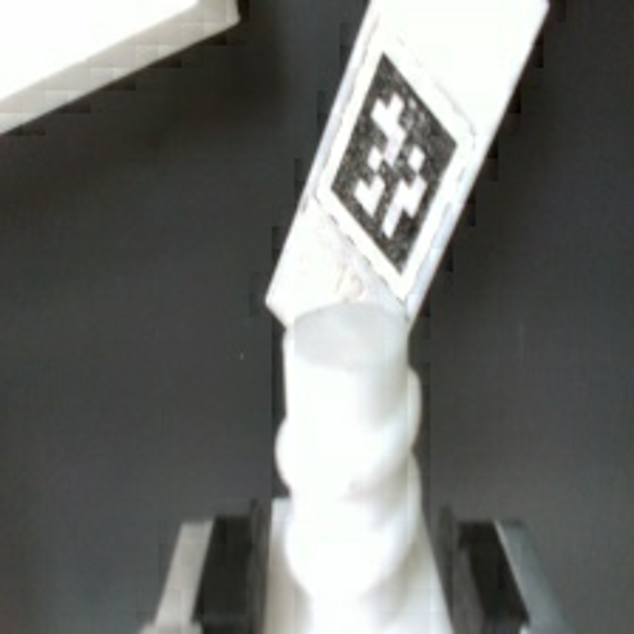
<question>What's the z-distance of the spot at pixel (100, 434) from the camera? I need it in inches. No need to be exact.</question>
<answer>6 inches</answer>
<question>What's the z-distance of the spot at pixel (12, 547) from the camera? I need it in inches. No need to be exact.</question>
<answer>6 inches</answer>
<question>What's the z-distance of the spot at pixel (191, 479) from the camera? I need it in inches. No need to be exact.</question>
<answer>6 inches</answer>
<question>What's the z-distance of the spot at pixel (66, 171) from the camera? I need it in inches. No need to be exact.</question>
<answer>5 inches</answer>
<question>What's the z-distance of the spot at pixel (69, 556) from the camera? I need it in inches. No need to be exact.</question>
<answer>6 inches</answer>
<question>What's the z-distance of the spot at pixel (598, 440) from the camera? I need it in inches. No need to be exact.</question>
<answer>5 inches</answer>
